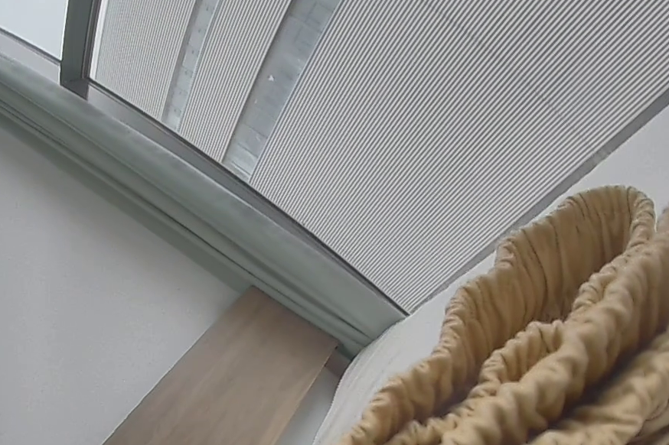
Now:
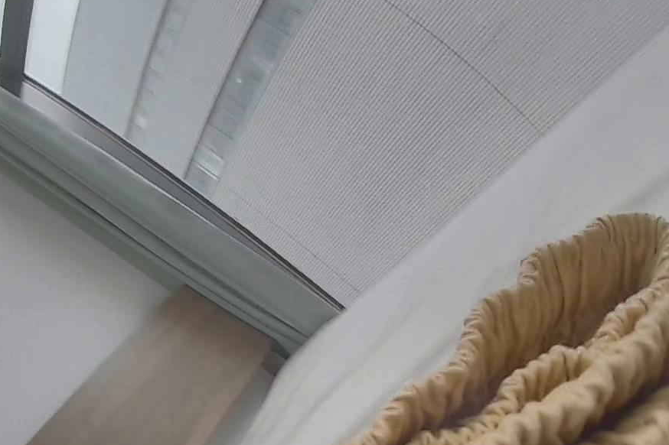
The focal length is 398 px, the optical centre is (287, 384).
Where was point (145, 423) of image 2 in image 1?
[222, 418]
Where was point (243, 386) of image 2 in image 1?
[311, 384]
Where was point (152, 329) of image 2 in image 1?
[226, 327]
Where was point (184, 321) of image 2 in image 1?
[254, 321]
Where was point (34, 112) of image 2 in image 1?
[102, 115]
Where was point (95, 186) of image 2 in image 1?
[168, 190]
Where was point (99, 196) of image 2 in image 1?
[172, 200]
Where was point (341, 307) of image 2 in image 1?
[404, 312]
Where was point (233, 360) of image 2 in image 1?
[302, 359]
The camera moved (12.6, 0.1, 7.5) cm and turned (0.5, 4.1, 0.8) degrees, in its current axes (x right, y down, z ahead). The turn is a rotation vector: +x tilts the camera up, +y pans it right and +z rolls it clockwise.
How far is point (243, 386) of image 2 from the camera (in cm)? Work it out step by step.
Same point in image 1: (311, 384)
Lens distortion: small
Without the rotation = (311, 384) rotated by (-0.5, -4.1, -0.8) degrees = (283, 387)
Shift in x = 283 − 243 = 40 px
Pixels from centre = 283 − 287 = -4 px
Depth = (focal length × move right − pixels from centre × move ahead) / shift = (398 × 12.6 − (-4) × 7.5) / 40 = (5014.8 − (-30)) / 40 = 5044.8 / 40 = 126.1 cm
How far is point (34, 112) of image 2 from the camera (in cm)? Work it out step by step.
Same point in image 1: (102, 115)
Lens distortion: too large to triangulate
Depth by eye ≈ 106.2 cm
